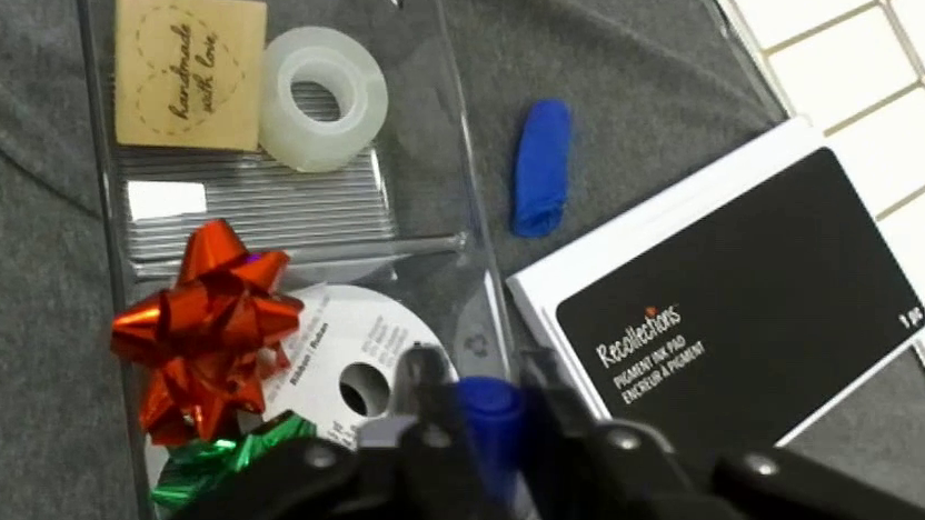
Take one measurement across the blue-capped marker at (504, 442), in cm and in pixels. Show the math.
Actual size: about 2.1 cm
Endpoints: (483, 377), (516, 478)
Apparent size = sqrt((516 - 483)^2 + (478 - 377)^2) = 106 px
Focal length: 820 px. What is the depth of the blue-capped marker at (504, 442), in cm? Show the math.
Distance = focal length * actual size / apparent size = 820 * 2.1 / 106 = 16.2 cm
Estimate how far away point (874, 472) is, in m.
0.382
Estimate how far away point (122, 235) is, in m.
0.294
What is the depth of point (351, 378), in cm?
28.2
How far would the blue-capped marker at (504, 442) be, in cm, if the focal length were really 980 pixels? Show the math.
Distance = focal length * actual size / apparent size = 980 * 2.1 / 106 = 19.4 cm
